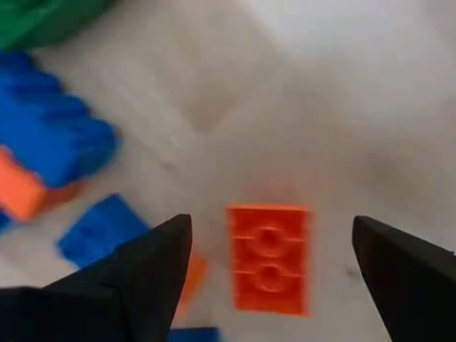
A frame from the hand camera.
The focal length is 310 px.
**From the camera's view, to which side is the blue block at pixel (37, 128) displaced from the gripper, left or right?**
left

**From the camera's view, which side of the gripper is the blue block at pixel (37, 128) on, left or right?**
left

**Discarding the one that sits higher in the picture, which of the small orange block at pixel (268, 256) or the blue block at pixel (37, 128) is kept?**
the small orange block

